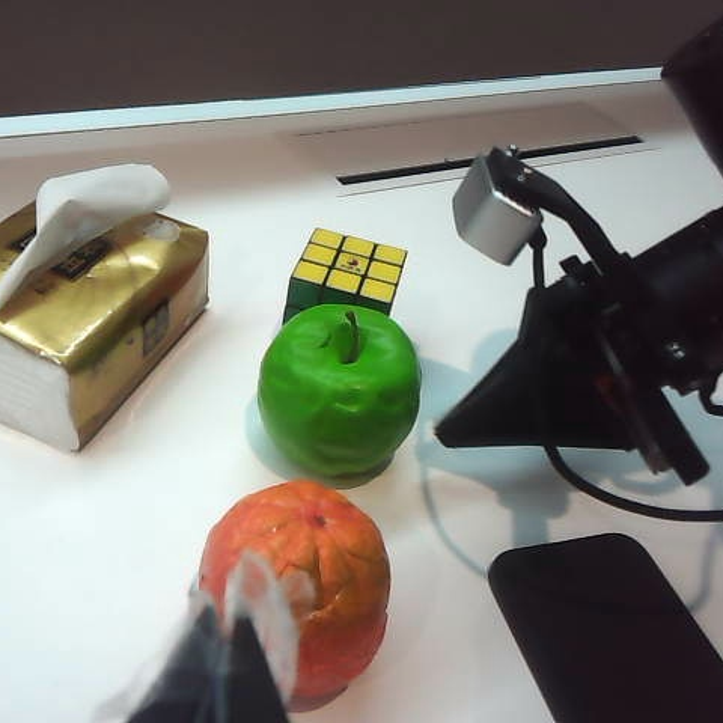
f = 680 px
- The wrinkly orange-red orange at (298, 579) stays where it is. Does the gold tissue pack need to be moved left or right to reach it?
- Right
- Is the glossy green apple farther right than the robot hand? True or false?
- True
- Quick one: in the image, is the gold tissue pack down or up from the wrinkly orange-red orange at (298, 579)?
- Up
